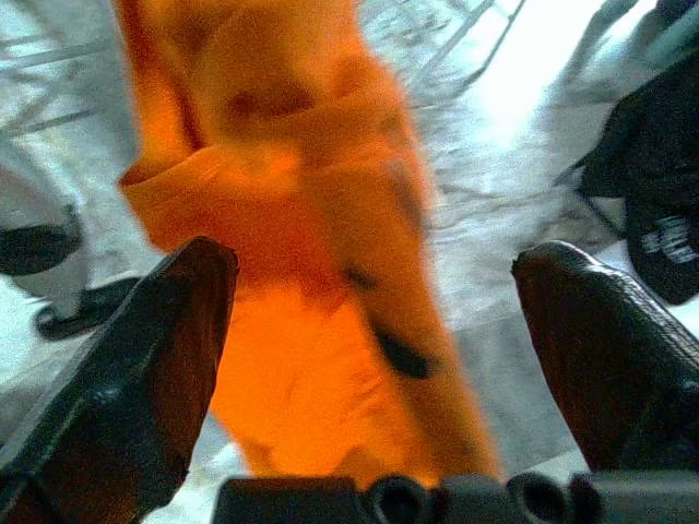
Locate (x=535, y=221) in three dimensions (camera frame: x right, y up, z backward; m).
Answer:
(0.444, 0.084, -1.067)

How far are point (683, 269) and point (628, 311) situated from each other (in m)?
0.780

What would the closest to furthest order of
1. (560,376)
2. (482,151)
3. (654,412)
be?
1. (654,412)
2. (560,376)
3. (482,151)

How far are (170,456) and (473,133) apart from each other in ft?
3.809

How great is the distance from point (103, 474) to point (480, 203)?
3.464 ft

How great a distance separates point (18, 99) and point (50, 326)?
479 mm

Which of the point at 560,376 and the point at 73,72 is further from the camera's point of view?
the point at 73,72

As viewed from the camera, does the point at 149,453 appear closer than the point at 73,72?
Yes

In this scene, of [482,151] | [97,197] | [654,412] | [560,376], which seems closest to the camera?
[654,412]

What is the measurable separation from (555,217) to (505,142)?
23.1cm

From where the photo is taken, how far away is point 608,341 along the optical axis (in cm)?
6.8

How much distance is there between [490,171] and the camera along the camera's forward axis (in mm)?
1091

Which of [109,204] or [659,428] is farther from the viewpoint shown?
[109,204]

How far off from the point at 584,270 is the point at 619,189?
85.5 centimetres

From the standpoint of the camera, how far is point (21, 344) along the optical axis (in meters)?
0.710

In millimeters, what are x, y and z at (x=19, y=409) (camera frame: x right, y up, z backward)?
(-512, -237, -677)

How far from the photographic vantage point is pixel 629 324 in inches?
2.59

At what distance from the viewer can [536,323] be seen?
9.2cm

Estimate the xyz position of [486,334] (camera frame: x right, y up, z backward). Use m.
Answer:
(0.284, -0.165, -0.930)

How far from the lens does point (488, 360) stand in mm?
911

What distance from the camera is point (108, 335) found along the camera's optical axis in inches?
2.45

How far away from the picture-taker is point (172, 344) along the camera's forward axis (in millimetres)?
63

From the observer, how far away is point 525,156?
3.737ft
